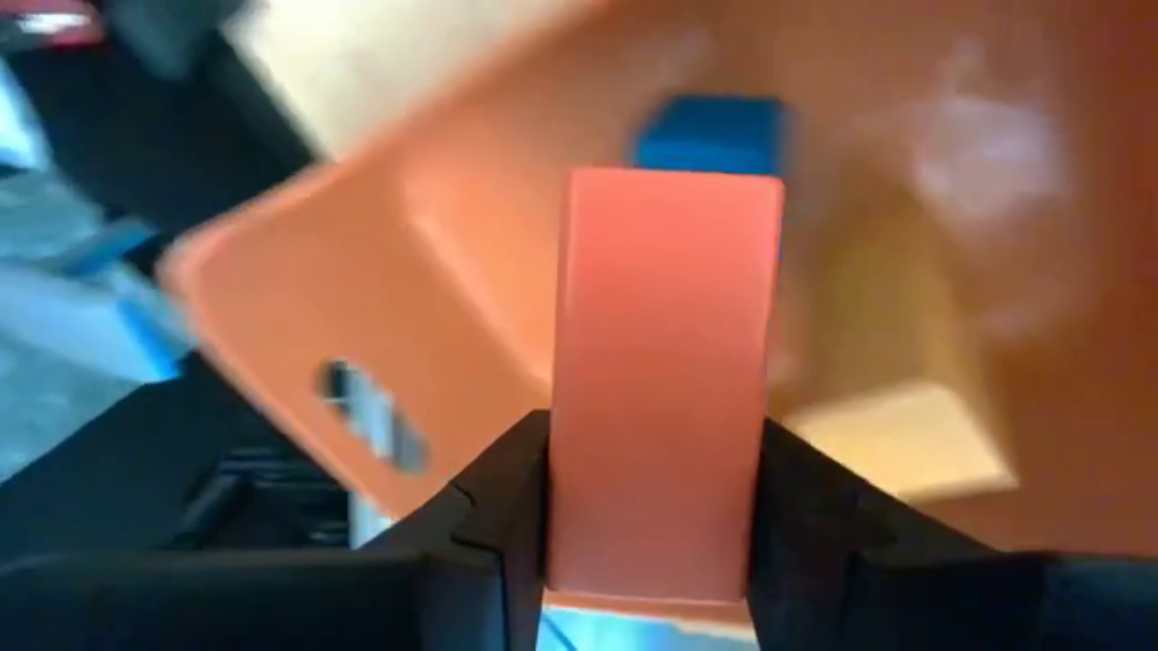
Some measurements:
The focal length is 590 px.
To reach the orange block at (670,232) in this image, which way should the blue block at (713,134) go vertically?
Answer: down
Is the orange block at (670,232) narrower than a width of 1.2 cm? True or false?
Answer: false
